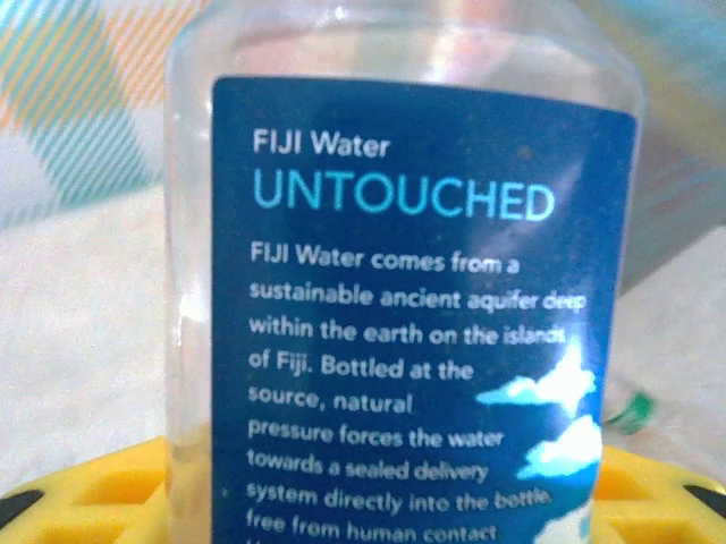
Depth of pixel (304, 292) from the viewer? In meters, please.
Estimated at 0.038 meters.
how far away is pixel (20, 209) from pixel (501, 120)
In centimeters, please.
approx 53.3 centimeters
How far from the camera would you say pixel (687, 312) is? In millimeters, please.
That's 495 millimeters.
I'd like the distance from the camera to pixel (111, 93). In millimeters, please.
It's about 408 millimeters away.
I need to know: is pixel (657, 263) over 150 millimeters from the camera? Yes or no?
yes
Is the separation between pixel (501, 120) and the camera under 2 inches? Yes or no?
yes
